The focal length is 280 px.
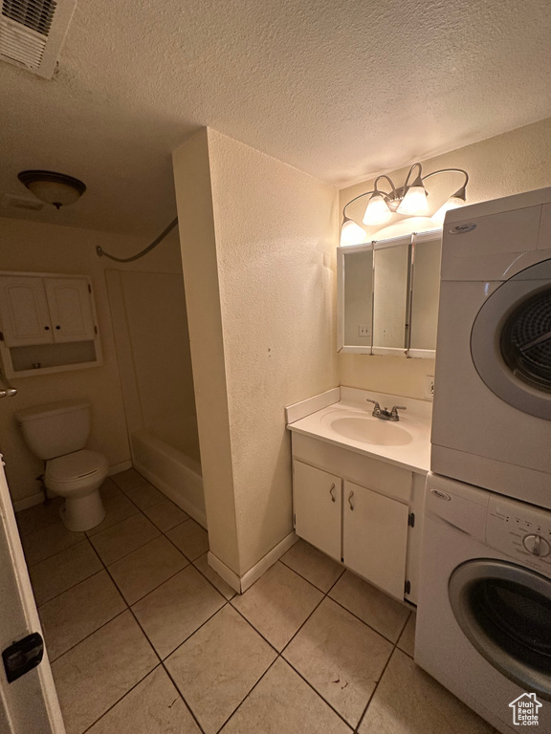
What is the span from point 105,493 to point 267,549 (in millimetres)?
1516

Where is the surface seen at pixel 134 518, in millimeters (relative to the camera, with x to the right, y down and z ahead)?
(-1008, 1083, 2035)

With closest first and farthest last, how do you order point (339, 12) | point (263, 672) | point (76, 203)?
point (339, 12) → point (263, 672) → point (76, 203)

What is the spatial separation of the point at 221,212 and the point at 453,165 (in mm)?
1181

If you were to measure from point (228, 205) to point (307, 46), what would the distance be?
53cm

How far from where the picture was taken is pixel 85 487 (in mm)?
1875

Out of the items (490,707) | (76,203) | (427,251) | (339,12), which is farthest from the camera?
(76,203)

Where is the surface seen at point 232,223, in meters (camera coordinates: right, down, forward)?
(-0.18, -0.61, 1.20)

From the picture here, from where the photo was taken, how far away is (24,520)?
2041mm

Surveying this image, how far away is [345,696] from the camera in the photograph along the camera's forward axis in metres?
1.06

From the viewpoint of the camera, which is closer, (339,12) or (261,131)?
(339,12)

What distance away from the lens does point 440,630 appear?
999 mm

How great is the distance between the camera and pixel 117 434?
2.58 m

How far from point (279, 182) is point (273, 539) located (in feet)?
6.28

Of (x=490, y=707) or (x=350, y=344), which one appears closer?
(x=490, y=707)

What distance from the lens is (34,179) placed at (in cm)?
138

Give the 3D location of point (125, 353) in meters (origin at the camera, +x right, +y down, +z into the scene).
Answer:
(-1.35, -0.13, 2.57)

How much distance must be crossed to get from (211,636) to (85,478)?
48.9 inches

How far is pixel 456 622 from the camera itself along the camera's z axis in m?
0.96

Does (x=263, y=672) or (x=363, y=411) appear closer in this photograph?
(x=263, y=672)

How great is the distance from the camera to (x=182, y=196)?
1258 millimetres

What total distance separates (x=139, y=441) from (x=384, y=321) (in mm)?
2214

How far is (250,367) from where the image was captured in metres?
1.36
